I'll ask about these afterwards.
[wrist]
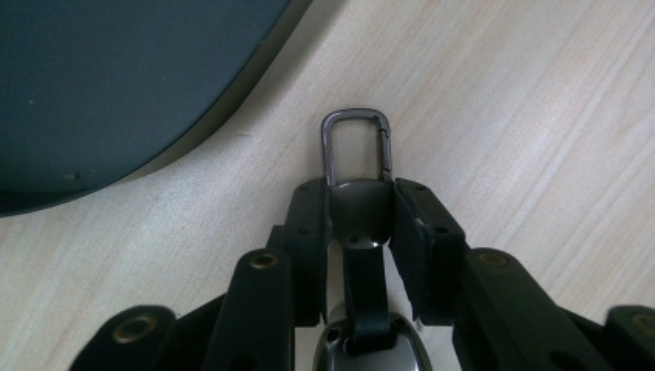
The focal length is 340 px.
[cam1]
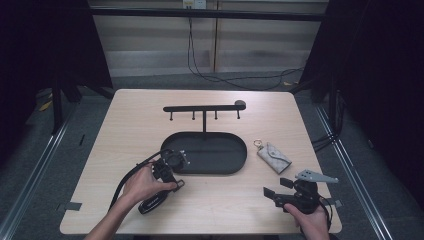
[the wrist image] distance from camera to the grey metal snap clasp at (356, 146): 10.8 cm
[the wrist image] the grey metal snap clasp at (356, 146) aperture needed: 2.1 cm
